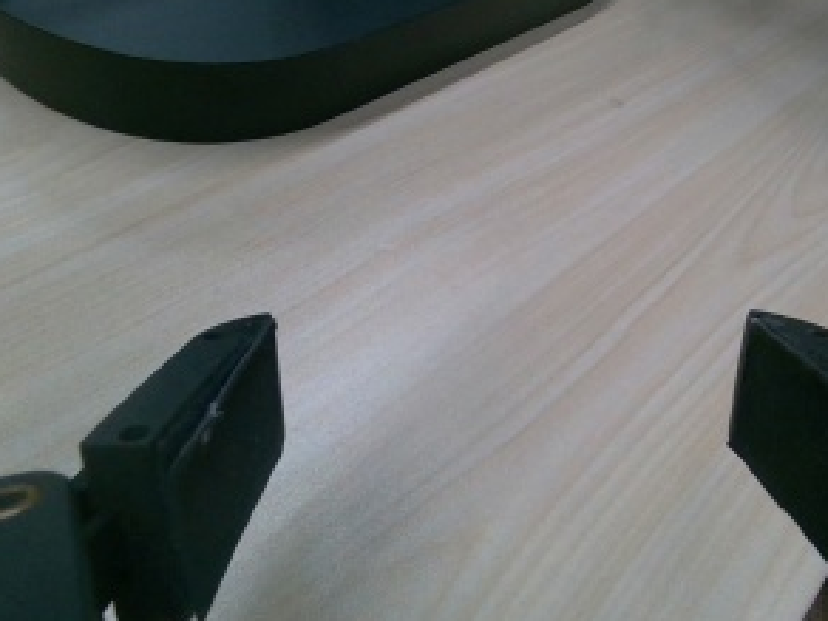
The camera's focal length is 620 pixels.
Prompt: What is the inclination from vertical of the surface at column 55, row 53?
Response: Approx. 1 degree.

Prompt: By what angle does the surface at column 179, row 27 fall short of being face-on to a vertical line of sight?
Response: Approx. 2 degrees.

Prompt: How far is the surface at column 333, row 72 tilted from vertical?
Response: Approx. 3 degrees.

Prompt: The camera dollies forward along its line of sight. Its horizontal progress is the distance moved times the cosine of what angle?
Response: Approx. 56 degrees.

